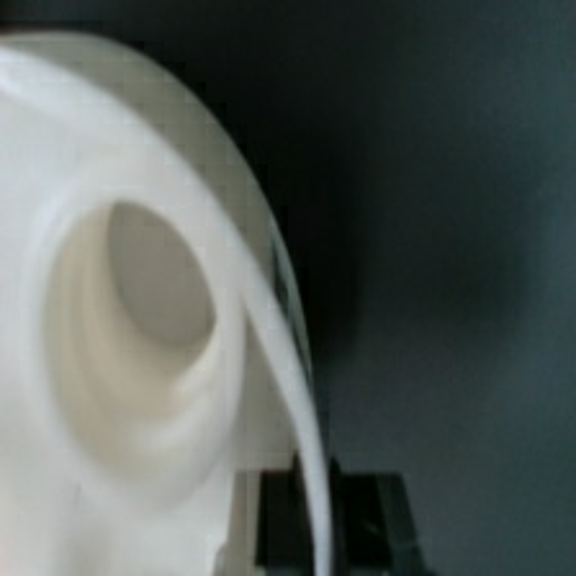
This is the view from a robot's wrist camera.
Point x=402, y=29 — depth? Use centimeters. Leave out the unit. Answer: 9.1
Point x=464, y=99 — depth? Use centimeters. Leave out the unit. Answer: 9.5
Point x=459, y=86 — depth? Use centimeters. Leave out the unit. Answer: 9.4
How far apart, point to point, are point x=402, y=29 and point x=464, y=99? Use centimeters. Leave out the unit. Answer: 1.8
